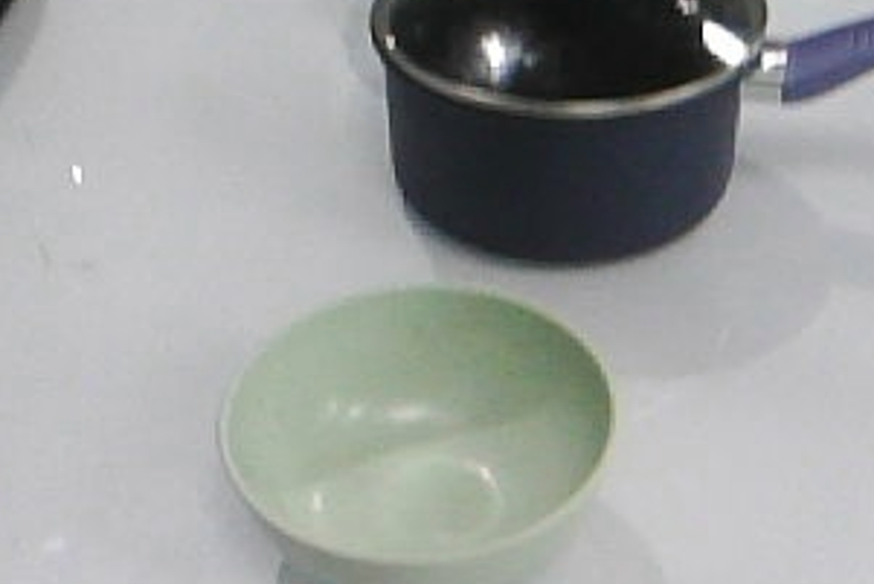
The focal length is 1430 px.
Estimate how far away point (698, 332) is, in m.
0.61
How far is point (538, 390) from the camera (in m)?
0.54
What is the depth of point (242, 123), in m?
0.72
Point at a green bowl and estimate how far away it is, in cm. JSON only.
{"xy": [416, 440], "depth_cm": 55.8}
